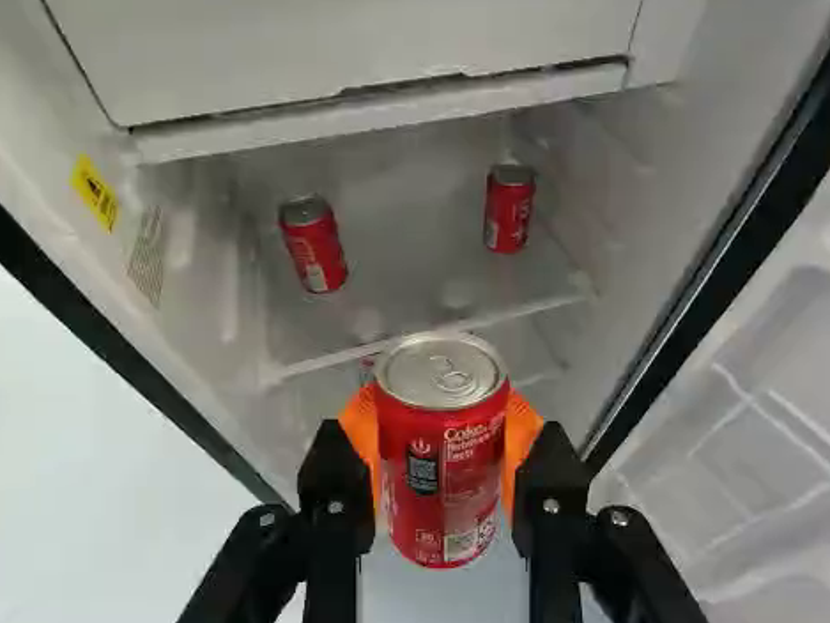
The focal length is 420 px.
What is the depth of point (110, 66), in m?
0.207
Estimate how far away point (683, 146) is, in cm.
33.7
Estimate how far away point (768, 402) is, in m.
0.292
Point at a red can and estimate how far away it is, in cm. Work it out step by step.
Position in the image: (510, 184)
Edge pixels: (510, 165), (510, 252)
Size in the image = 252 - 165 = 87 px
Actual size ≈ 10.3 cm
Distance from the camera = focal length · actual size / size in the image = 420 · 10.3 / 87 = 49.7 cm
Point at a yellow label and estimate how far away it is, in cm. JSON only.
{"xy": [89, 184], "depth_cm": 20.9}
